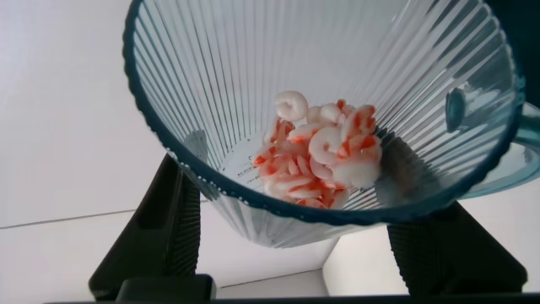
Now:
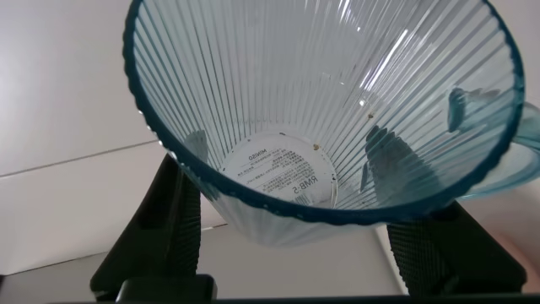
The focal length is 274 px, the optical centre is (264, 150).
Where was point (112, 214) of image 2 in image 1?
[22, 291]
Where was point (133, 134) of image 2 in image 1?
[67, 207]
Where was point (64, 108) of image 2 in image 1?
out of view
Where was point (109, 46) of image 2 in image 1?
[50, 114]
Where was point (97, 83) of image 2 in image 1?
[27, 151]
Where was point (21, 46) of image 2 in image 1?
out of view
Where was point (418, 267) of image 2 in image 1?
on the gripper
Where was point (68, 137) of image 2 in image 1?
out of view
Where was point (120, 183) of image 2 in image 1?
[39, 258]
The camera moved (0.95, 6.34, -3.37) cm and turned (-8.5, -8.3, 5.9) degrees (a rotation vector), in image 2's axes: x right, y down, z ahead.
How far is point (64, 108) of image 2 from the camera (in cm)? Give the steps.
Match in image 1: out of view, so can't triangulate
Depth ≈ 34.9 cm
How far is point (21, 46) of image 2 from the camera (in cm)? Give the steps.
Match in image 1: out of view, so can't triangulate
Depth ≈ 28.6 cm
